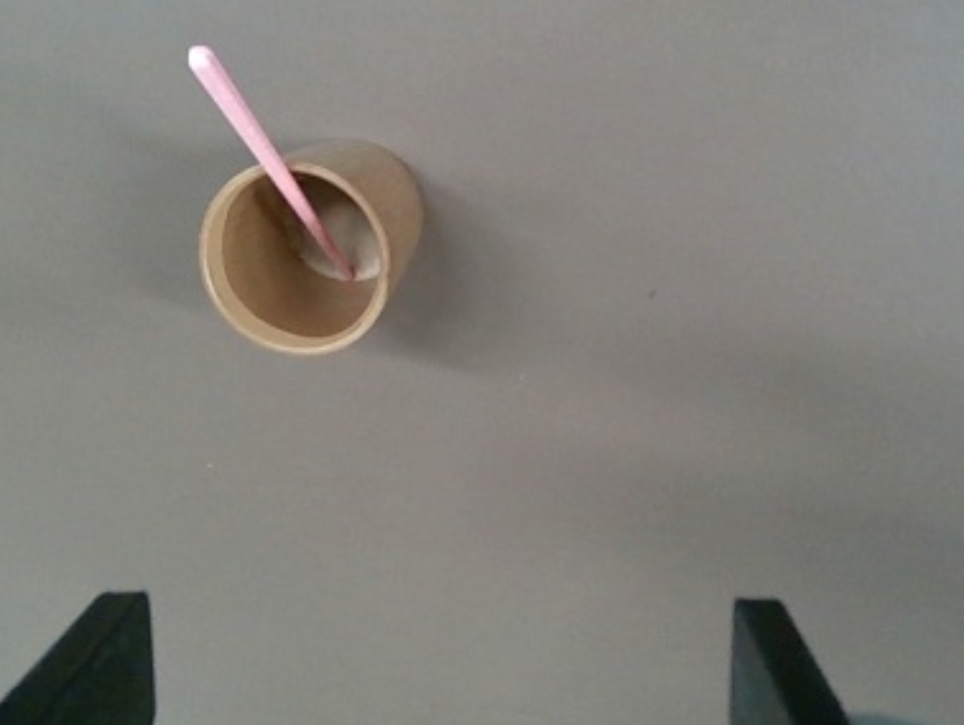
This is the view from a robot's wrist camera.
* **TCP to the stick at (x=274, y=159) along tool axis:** 224 millimeters
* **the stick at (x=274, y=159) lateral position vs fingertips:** left by 80 millimeters
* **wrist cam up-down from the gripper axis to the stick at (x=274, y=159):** up by 73 millimeters
